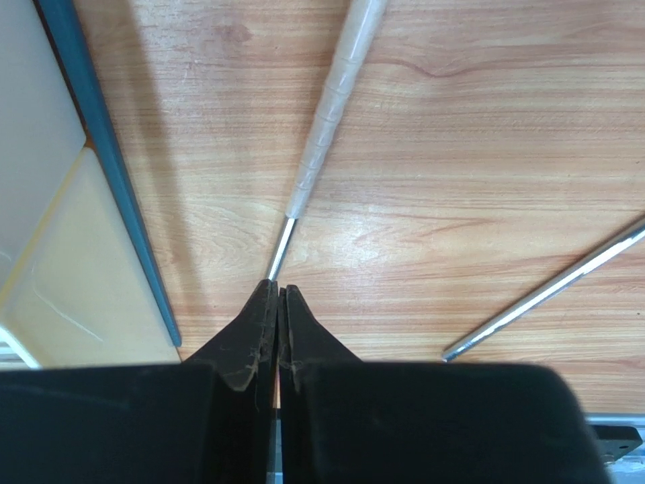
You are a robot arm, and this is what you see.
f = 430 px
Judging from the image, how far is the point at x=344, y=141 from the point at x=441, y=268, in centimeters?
about 8.2 cm
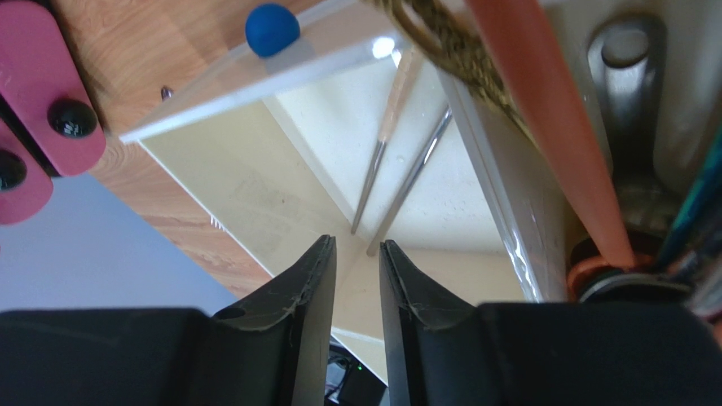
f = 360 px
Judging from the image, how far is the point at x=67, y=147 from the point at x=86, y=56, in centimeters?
about 8.3 cm
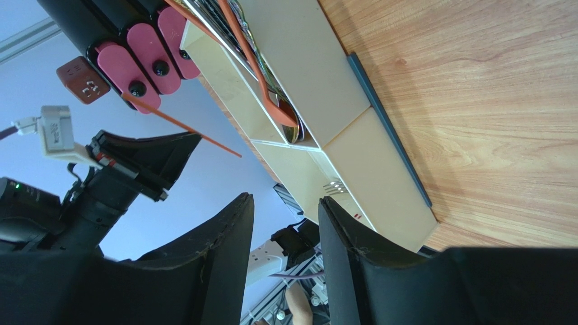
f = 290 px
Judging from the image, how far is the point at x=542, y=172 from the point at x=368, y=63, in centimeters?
about 14.8 cm
